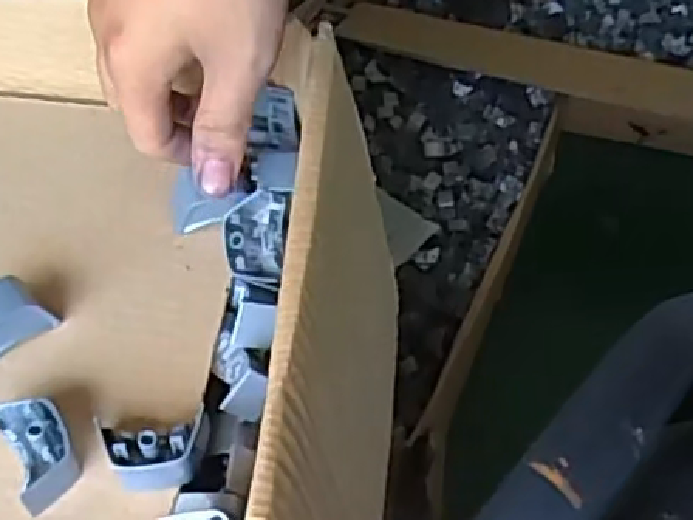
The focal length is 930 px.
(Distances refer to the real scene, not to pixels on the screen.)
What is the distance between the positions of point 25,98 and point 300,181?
0.604 ft

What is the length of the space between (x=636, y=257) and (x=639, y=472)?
1.005 m

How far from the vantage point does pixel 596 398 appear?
479 mm

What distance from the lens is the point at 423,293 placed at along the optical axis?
44.54 inches

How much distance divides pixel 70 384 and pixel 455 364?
2.342 feet

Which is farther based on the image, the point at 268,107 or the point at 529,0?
the point at 529,0

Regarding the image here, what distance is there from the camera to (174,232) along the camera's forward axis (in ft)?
1.319

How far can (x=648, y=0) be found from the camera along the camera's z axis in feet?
5.181

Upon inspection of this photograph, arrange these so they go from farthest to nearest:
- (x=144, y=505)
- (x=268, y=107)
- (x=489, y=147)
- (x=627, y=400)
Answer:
(x=489, y=147) → (x=627, y=400) → (x=268, y=107) → (x=144, y=505)

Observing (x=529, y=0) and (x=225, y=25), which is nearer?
(x=225, y=25)

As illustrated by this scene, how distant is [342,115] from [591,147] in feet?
3.673

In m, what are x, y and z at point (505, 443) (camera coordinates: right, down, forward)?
(0.215, 0.249, 1.266)

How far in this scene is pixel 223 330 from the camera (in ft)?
1.237

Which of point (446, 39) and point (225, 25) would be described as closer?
point (225, 25)

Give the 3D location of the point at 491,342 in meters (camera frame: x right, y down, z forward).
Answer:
(0.206, 0.118, 1.327)

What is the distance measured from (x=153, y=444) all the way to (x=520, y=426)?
3.359ft

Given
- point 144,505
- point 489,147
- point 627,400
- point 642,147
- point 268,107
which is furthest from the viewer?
point 642,147

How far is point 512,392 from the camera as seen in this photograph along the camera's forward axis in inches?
51.31

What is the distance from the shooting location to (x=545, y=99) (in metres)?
1.342

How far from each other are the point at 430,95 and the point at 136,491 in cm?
102.1

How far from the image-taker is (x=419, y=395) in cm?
106.8

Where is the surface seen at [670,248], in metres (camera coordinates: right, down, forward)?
(0.495, -0.018, 1.428)

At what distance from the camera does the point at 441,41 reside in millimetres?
1361
